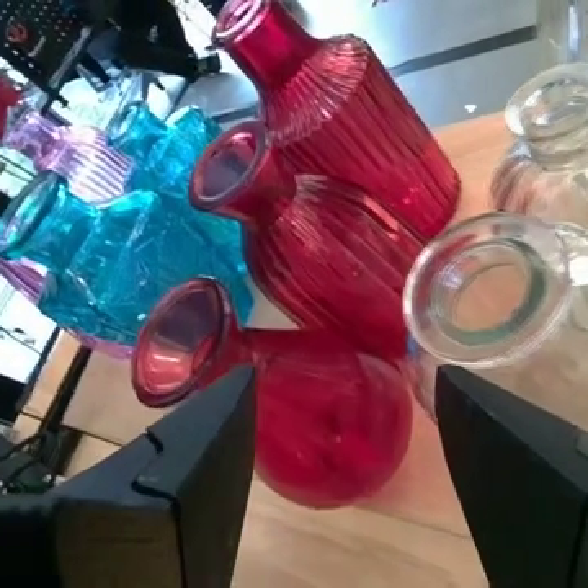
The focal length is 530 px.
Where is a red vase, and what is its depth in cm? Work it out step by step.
Location: (332, 438)
Edges: (141, 335), (400, 460)
Size in the image = sqrt((400 - 141)^2 + (460 - 335)^2) = 288 px
True size: about 10.4 cm
Depth = focal length * true size / size in the image = 530 * 10.4 / 288 = 19.1 cm
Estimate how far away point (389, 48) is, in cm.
215.8
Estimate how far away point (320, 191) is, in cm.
19.4
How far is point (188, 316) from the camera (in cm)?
16.7
